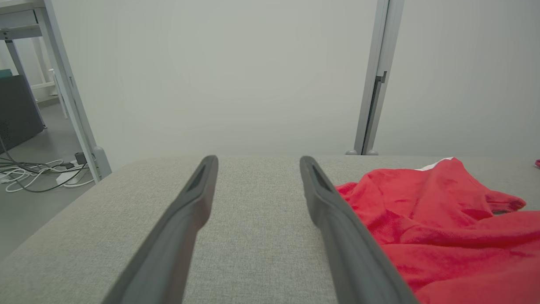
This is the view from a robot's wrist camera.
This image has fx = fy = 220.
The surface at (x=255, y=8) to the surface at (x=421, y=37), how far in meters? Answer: 0.478
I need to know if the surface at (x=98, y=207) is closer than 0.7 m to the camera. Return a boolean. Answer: True
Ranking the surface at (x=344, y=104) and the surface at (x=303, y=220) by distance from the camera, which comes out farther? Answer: surface at (x=344, y=104)
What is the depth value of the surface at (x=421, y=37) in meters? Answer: 0.599
